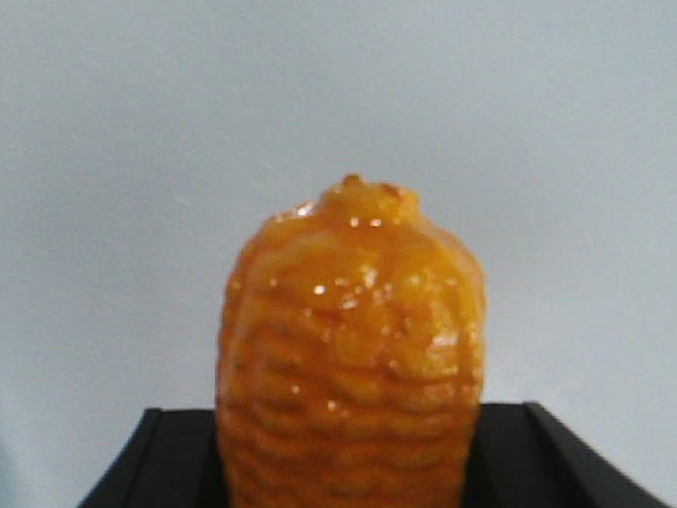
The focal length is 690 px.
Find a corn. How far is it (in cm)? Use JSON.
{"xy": [353, 350], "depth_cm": 9.0}
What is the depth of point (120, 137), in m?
0.20
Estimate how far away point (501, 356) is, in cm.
19.6
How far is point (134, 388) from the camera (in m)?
0.20
